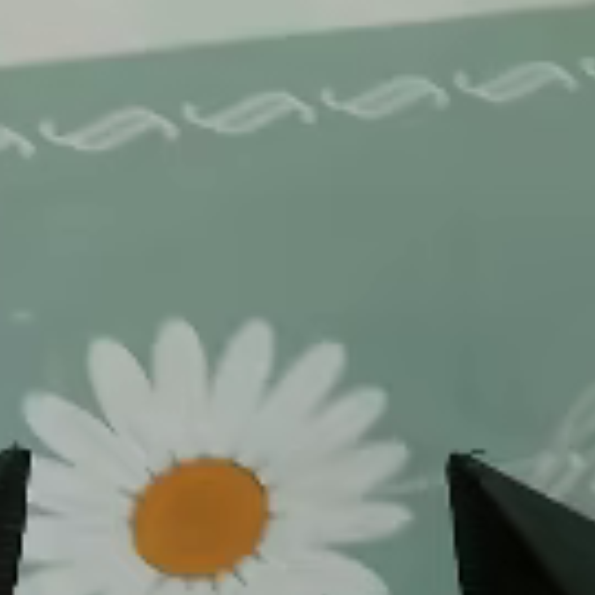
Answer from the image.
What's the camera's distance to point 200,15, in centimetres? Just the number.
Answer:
25.8
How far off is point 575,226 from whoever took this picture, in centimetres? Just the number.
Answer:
29.6
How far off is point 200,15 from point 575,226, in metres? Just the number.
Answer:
0.118
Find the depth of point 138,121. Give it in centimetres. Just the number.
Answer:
26.2
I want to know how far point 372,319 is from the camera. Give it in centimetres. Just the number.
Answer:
29.0
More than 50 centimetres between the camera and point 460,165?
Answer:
no
